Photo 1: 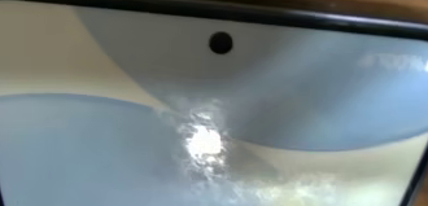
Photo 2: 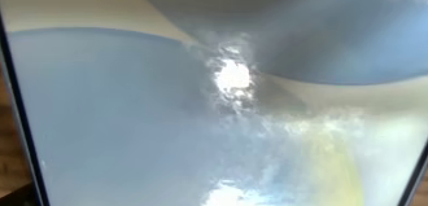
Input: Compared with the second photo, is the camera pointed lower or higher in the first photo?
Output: higher
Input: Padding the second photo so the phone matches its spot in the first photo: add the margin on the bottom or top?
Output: top
